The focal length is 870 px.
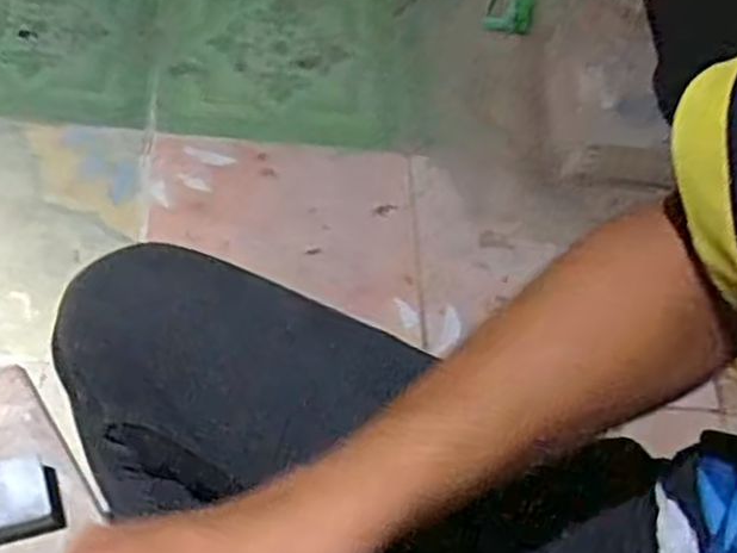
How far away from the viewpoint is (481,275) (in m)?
1.242

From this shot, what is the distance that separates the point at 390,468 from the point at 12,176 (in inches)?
39.75

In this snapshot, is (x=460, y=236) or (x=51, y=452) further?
(x=460, y=236)

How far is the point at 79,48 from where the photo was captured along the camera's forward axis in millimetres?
1317

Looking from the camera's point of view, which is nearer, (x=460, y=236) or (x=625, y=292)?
(x=625, y=292)

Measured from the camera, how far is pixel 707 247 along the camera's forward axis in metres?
0.367

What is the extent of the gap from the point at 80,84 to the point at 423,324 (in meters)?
0.634

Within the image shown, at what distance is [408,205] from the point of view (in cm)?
130.7

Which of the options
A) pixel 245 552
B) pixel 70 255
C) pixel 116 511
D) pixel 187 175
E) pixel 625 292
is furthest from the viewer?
pixel 187 175

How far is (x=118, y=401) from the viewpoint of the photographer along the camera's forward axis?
0.515 metres

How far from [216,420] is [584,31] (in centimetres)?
112.8

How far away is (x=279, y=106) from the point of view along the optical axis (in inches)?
53.15

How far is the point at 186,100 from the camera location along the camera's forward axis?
4.313 ft

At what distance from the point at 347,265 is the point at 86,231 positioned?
0.372 meters

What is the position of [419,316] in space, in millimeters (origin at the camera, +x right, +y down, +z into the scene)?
(65, 56, 1232)

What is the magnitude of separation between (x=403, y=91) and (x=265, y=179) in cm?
27.2

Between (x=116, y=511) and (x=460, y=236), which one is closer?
(x=116, y=511)

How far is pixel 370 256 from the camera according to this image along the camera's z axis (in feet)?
4.118

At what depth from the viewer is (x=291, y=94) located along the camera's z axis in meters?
1.359

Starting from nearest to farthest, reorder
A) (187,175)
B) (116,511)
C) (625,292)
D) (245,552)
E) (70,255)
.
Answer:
1. (245,552)
2. (625,292)
3. (116,511)
4. (70,255)
5. (187,175)

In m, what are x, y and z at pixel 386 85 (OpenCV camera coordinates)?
(0.023, -0.300, 1.406)

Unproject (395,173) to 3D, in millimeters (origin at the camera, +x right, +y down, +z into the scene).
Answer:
(35, -154, 1340)

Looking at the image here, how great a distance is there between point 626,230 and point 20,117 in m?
1.087
